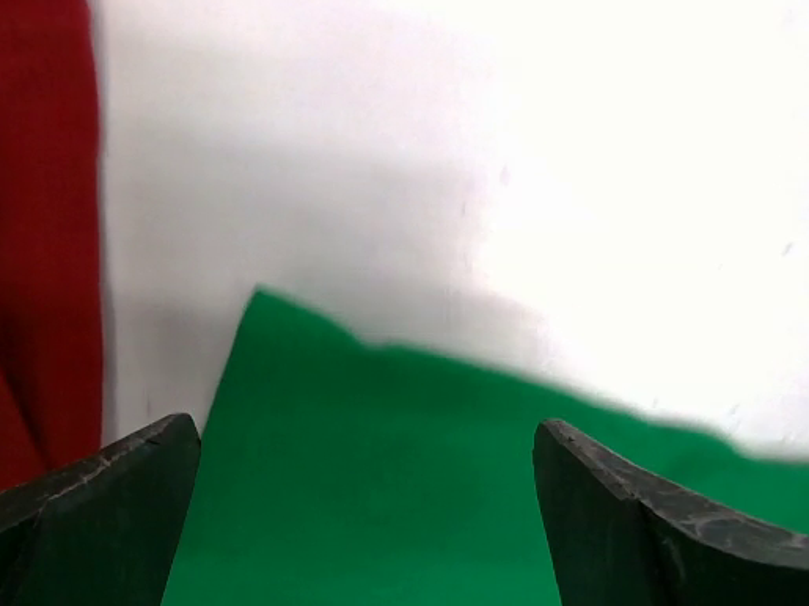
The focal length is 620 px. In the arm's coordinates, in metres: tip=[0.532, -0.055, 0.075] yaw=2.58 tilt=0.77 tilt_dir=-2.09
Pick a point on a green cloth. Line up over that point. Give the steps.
Green cloth: pixel (362, 586)
Spot straight below the gripper: (375, 396)
Gap right in the image ≈ -0.005 m
Gap up in the image ≈ -0.068 m
Image right, in the arm's axes = (cos(yaw), sin(yaw)) = (cos(2.58), sin(2.58)) = (-0.846, 0.533)
Image up, in the arm's axes = (-sin(yaw), cos(yaw)) = (-0.533, -0.846)
Move = gap right × image right + gap up × image up = -0.005 × (-0.846, 0.533) + (-0.068) × (-0.533, -0.846) = (0.040, 0.055) m
Target = tip + move = (0.532, -0.055) + (0.040, 0.055) = (0.572, 0.000) m
Distance to move = √(0.040² + 0.055²) = 0.068 m
Already lined up (within 0.02 m)? 0.068 ≥ 0.02, so no
